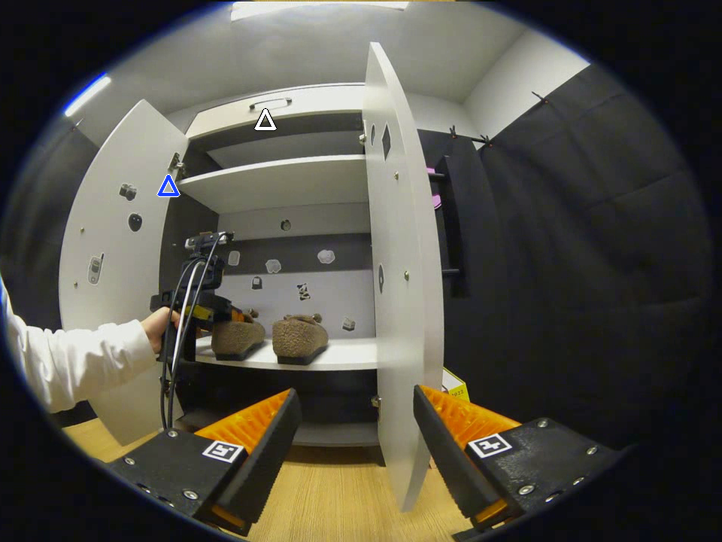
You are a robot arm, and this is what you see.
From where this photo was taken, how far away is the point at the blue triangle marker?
0.427 metres.
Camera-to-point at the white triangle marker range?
0.485 metres.
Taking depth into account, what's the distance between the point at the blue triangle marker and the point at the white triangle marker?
0.321 metres.
